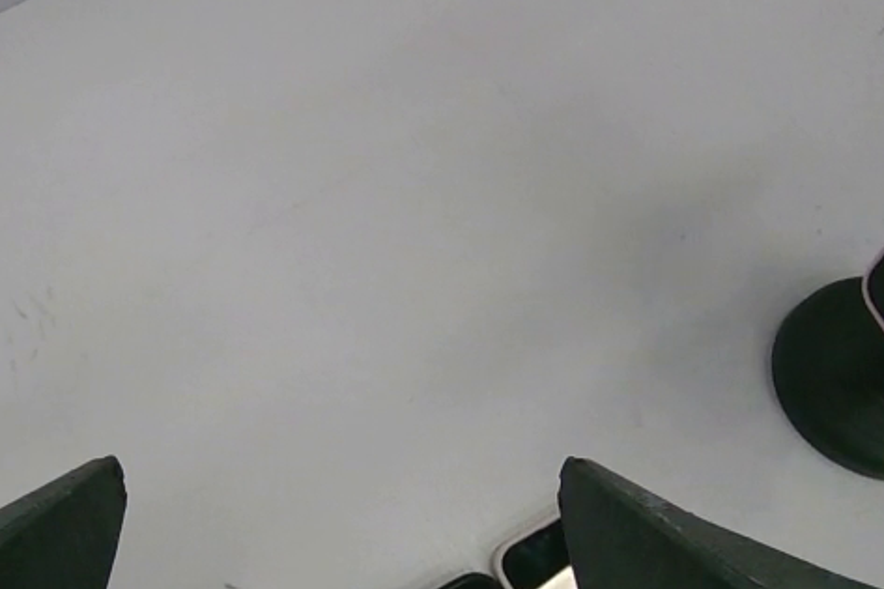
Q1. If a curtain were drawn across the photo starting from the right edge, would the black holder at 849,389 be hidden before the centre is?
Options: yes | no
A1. yes

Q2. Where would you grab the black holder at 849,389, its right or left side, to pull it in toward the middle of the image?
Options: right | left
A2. left

